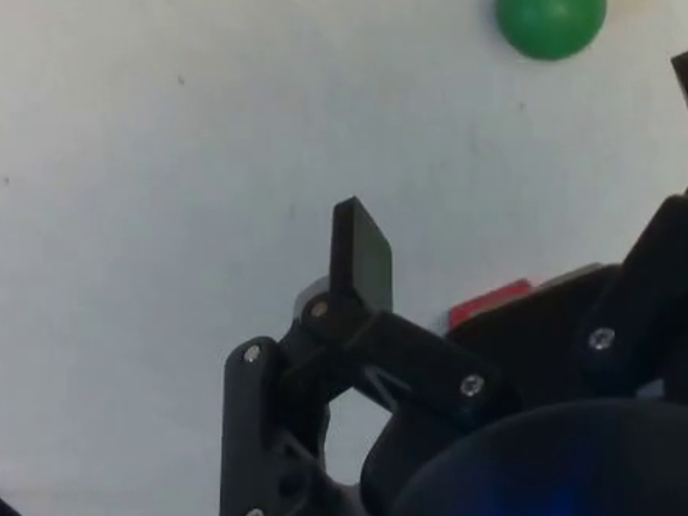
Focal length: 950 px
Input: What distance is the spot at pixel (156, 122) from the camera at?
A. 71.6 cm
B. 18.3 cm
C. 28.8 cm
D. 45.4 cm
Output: D
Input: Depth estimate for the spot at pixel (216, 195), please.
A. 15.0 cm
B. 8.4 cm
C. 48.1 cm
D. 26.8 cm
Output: C
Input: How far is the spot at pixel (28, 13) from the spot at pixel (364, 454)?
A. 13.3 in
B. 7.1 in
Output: A
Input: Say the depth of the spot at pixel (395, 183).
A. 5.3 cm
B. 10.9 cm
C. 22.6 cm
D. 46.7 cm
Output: D
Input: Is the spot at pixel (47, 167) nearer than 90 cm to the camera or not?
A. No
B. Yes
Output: B
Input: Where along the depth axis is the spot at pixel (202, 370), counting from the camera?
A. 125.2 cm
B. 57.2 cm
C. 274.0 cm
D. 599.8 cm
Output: B
